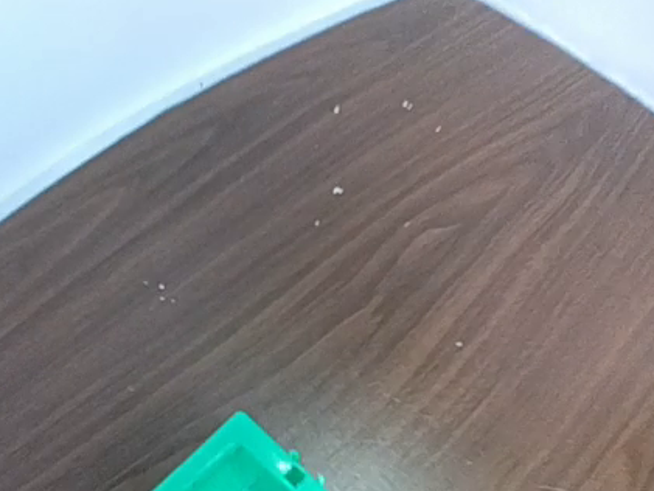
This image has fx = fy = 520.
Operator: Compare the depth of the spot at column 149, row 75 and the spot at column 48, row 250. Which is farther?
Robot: spot at column 149, row 75
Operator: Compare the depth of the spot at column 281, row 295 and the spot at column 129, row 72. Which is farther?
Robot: spot at column 129, row 72
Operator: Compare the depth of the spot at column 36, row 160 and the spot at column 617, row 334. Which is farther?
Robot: spot at column 36, row 160
